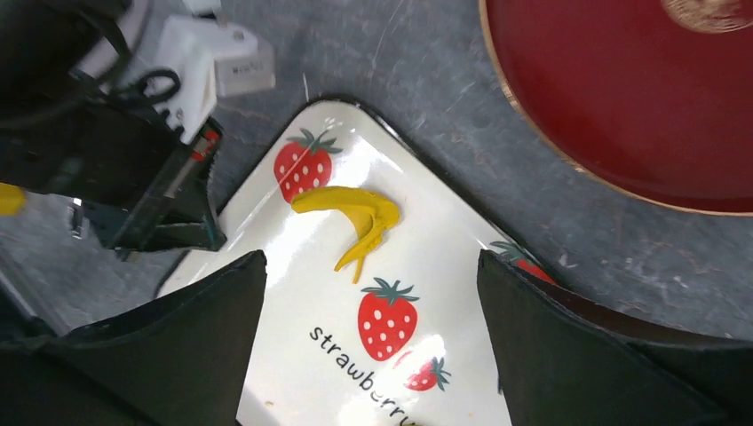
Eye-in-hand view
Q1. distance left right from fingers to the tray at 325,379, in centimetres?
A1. Roughly 3.9 cm left.

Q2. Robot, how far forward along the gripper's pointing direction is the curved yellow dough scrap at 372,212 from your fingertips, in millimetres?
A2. 101 mm forward.

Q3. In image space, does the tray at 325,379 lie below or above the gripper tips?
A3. The tray at 325,379 appears below the gripper tips in the image.

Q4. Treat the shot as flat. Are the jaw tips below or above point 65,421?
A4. The jaw tips appear above point 65,421 in the shot.

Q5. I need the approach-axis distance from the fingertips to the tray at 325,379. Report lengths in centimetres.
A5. 1.2 cm ahead.

